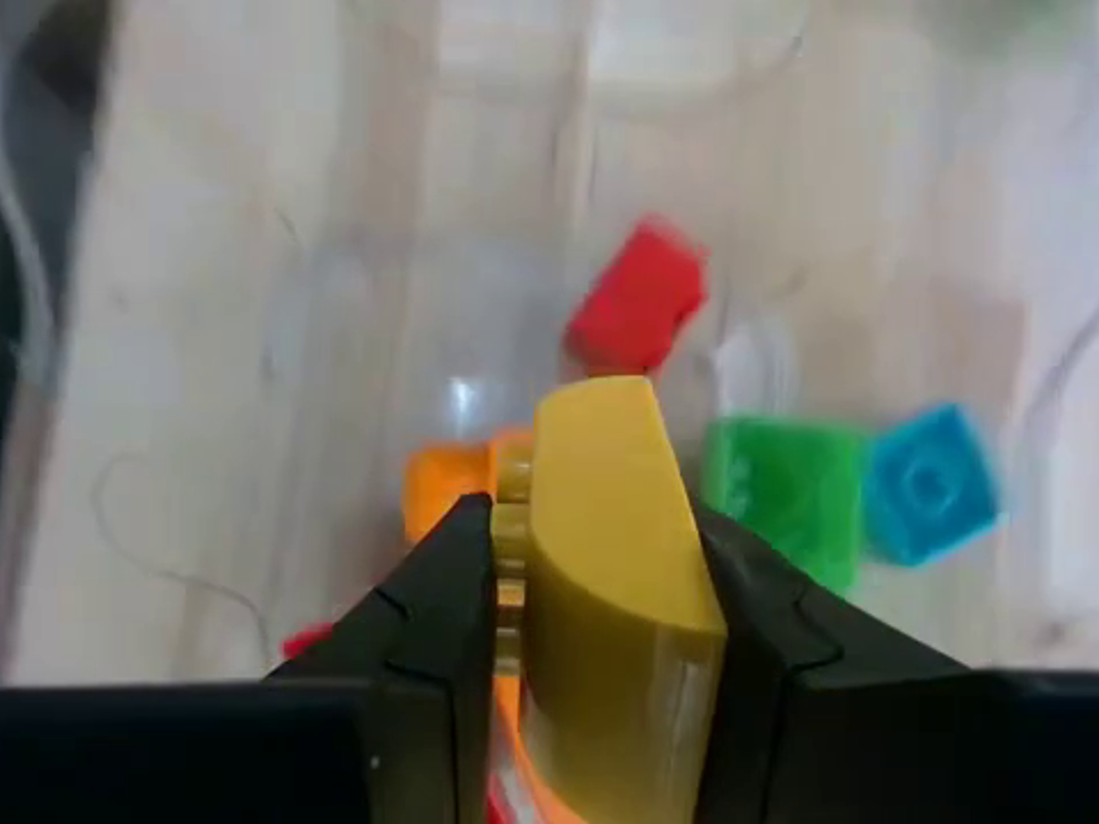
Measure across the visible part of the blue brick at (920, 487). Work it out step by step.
Actual size ≈ 3.2 cm
Edges: (891, 429), (951, 550)
Apparent size = sqrt((951 - 891)^2 + (550 - 429)^2) = 135 px
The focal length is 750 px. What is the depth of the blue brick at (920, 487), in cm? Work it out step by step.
Distance from the camera = focal length * actual size / apparent size = 750 * 3.2 / 135 = 17.8 cm
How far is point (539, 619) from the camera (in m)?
0.086
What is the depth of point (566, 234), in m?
0.213
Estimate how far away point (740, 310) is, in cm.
21.0
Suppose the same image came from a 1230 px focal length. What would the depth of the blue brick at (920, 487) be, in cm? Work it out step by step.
Distance from the camera = focal length * actual size / apparent size = 1230 * 3.2 / 135 = 29.2 cm
